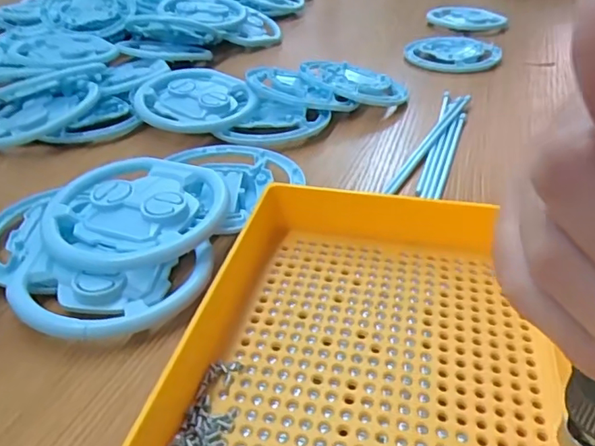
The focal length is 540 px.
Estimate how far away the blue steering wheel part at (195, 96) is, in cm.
46.9
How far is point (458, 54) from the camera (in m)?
0.606
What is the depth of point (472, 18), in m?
0.718
